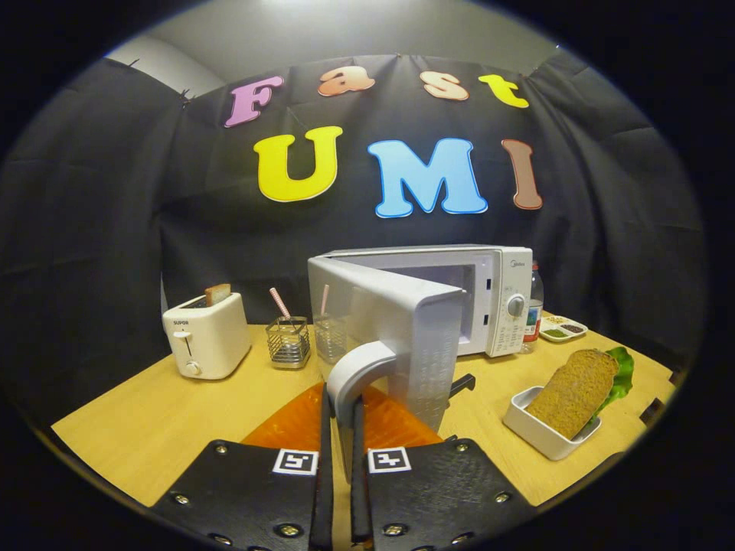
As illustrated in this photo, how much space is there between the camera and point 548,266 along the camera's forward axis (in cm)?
73.0

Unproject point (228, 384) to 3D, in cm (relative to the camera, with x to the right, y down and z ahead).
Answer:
(-26.4, 24.2, 38.7)

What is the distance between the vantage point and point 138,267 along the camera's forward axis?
0.626 m

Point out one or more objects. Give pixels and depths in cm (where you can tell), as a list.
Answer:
- white dish [538, 432]
- bread [573, 390]
- tabletop [167, 421]: 23.6 cm
- microwave [450, 306]: 11.6 cm

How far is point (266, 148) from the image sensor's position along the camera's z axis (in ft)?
2.362

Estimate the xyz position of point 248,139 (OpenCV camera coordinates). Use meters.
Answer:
(-0.420, -0.588, 0.722)

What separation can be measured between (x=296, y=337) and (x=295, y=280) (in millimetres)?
305

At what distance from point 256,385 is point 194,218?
2.396 ft

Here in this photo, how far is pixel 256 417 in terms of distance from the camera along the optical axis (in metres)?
0.298

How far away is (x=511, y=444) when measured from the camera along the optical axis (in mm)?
204

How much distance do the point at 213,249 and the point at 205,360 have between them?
0.534m

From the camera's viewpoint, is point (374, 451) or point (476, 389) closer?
point (374, 451)

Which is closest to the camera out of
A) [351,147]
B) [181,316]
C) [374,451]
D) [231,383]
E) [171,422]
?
[374,451]

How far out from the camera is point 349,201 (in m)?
0.731

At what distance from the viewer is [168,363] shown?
44.3cm

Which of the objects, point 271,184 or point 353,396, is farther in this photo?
point 271,184

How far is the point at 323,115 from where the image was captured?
713mm

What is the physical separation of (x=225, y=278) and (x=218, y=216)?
255 mm
